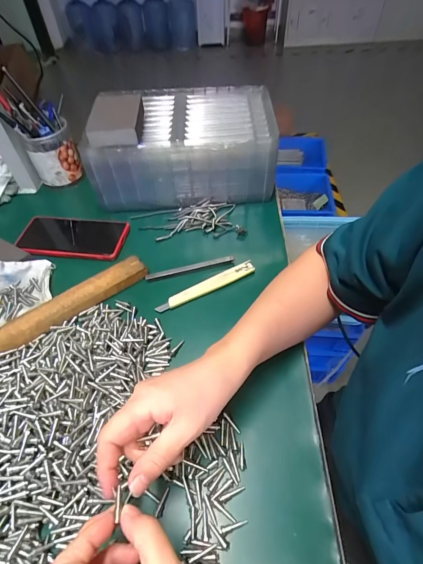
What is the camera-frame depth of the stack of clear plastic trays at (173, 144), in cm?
52.7
